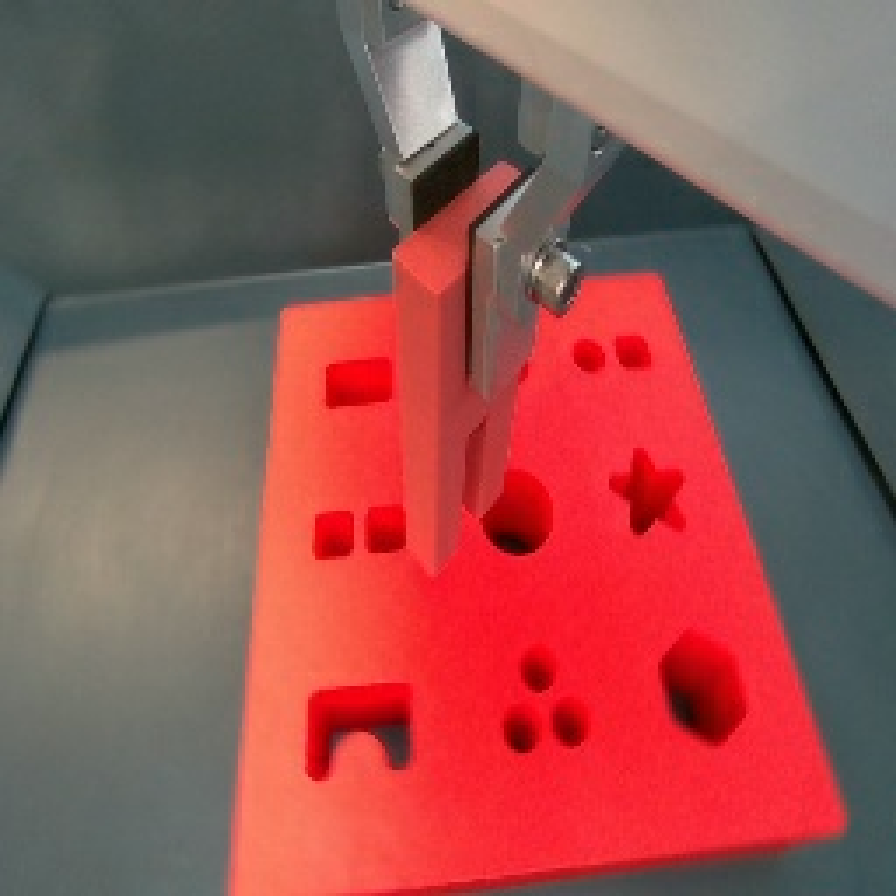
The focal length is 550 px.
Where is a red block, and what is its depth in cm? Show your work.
Position in the image: (603, 673)
Edge pixels: (256, 607), (759, 563)
Span in pixels = √((759 − 256)² + (607 − 563)²) = 505 px
Real span ≈ 22.6 cm
Distance from the camera = focal length × real span ÷ span in pixels = 550 × 22.6 ÷ 505 = 24.6 cm
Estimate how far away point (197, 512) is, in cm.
31.8
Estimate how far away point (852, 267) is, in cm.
6.2
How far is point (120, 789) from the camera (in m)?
0.25
